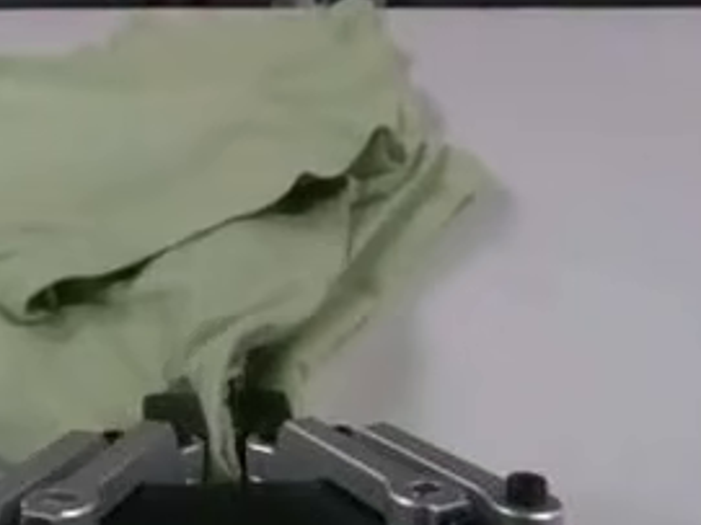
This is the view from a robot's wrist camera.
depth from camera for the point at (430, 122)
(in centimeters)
42.8 cm
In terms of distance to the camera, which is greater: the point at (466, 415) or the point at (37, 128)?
the point at (37, 128)
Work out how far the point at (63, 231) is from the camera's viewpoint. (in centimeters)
32.4 cm
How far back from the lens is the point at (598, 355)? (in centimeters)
28.0 cm
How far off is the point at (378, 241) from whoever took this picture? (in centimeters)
32.7 cm
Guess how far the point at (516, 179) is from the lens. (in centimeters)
37.8 cm
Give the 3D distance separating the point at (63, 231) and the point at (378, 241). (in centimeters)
12.2 cm
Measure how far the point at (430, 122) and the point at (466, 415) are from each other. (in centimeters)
20.5 cm
